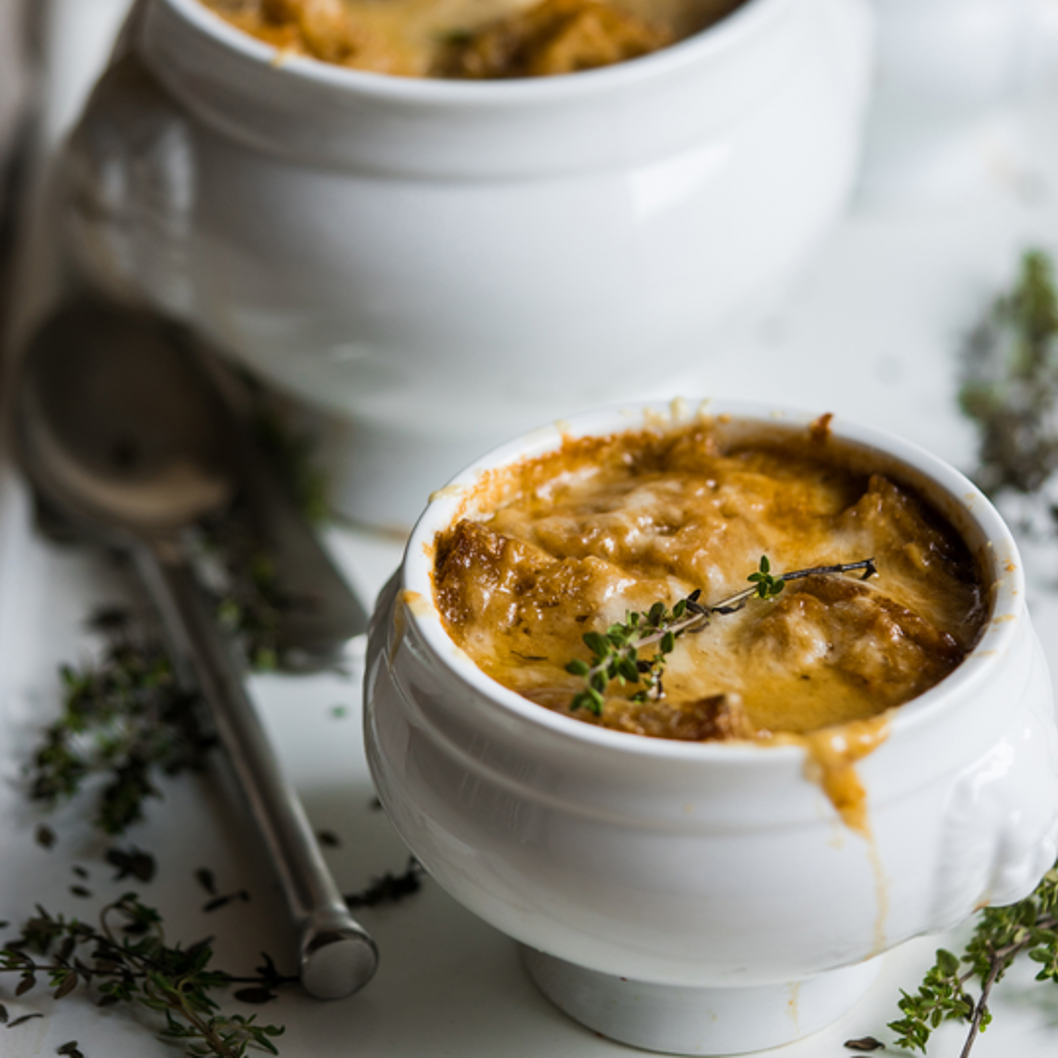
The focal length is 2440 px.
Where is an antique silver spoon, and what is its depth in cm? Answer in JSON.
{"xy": [140, 502], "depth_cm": 52.1}
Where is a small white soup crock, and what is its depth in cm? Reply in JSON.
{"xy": [714, 822], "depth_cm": 34.3}
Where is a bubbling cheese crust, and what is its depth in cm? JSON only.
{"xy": [710, 541], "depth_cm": 38.7}
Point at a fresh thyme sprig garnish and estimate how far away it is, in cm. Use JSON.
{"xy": [1047, 410], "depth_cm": 53.0}
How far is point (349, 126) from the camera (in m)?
0.455
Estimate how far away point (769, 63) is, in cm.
48.4
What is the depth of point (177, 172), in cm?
47.5
